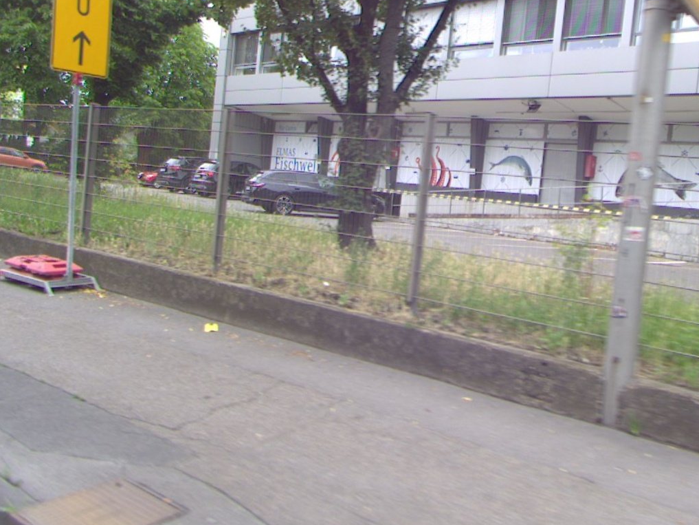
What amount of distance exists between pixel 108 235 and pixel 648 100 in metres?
6.78

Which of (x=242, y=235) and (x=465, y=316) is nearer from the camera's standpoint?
(x=465, y=316)

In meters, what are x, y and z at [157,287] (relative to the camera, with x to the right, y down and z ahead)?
(-1.92, 0.25, 7.42)

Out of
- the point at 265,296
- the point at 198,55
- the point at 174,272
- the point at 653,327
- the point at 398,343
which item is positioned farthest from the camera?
the point at 198,55

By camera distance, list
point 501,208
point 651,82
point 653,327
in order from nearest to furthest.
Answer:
point 651,82
point 653,327
point 501,208

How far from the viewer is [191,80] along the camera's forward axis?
55.7m

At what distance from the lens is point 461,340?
16.3ft

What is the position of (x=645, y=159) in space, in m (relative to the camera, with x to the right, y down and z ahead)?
(1.84, -0.61, 3.97)

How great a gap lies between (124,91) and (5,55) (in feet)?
7.77

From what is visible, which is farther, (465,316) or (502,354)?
(465,316)

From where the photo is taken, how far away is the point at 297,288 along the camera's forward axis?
6.47 metres

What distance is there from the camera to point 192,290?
7.05 m

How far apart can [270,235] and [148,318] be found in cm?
238

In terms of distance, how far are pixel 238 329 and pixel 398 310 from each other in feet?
5.50

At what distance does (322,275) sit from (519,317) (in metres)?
2.45

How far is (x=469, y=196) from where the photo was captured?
2694 centimetres

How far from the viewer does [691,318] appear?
4.76 meters

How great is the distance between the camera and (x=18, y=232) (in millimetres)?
9851

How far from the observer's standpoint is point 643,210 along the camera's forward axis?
400 centimetres

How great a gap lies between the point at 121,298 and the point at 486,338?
440 centimetres

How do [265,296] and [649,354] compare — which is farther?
[265,296]

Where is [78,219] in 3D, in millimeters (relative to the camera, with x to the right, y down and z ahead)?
(-3429, -542, 9471)

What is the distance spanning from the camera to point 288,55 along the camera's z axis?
900cm
